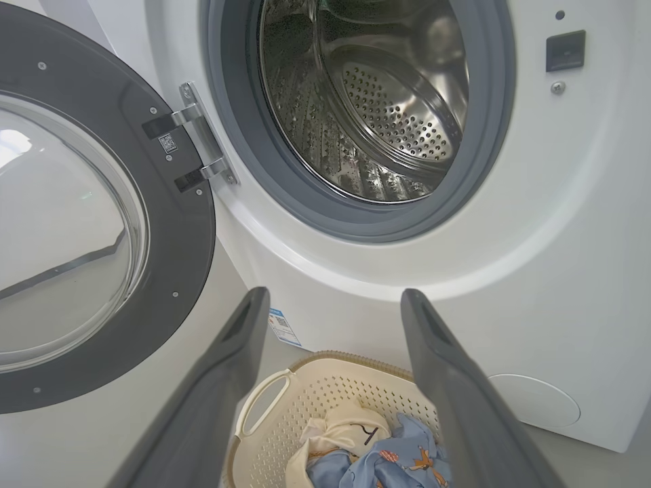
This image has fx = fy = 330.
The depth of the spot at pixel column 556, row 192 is 25cm.
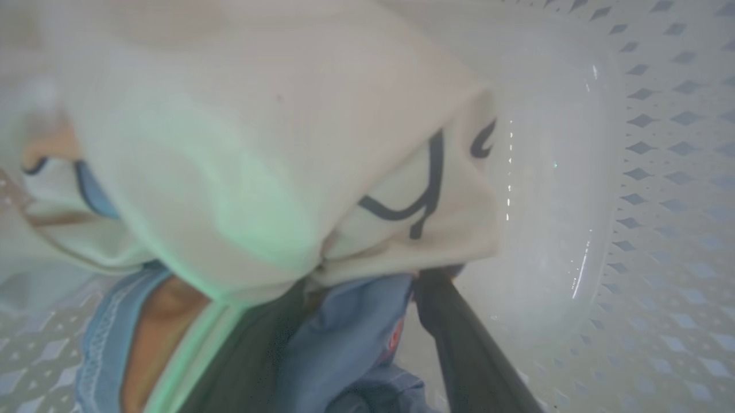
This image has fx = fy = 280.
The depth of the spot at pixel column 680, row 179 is 11cm.
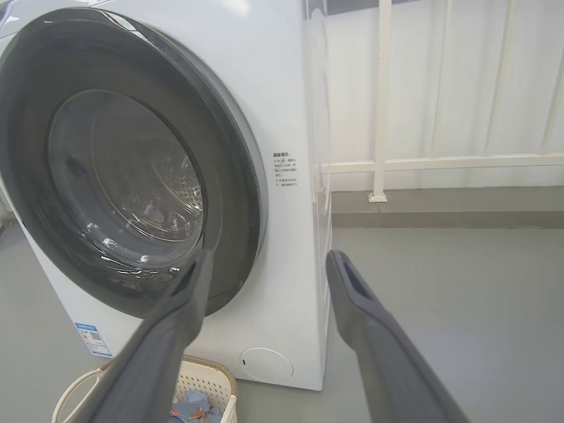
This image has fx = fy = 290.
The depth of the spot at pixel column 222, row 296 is 42cm.
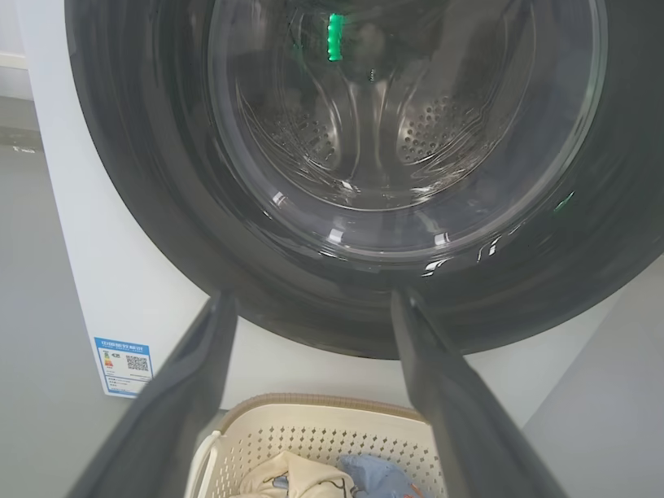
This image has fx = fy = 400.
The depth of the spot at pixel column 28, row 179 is 94cm.
